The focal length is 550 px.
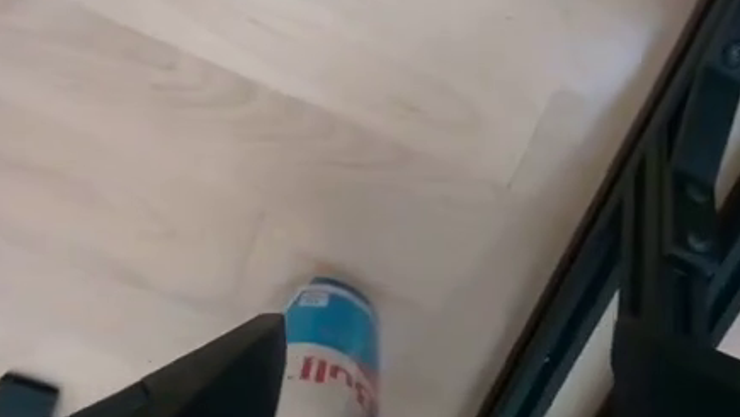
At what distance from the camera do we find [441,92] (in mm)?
225

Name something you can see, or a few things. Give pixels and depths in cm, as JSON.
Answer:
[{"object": "dark frame rail", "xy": [652, 218], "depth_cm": 18.5}, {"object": "slim blue-and-silver can", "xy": [320, 385], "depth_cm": 16.4}]

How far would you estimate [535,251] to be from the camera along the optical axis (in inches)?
9.51

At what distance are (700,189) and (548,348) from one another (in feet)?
0.299

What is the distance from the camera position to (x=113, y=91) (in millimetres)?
227

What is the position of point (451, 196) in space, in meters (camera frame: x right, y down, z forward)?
(0.035, -0.005, 0.236)

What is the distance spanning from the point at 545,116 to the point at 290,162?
0.353 feet

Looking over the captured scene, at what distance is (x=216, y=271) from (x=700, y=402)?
0.205 metres

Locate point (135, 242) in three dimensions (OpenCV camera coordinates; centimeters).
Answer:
(-10.1, 1.5, 24.3)

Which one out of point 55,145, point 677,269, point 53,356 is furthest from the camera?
point 53,356

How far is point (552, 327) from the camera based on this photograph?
0.763 ft

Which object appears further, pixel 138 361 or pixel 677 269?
pixel 138 361

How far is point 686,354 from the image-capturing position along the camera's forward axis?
82 mm

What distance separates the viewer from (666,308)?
0.166 m

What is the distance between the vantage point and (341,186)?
236 millimetres

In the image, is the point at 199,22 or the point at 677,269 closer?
the point at 677,269

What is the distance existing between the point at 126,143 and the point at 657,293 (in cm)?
20.8

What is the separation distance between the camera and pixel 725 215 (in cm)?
22.8
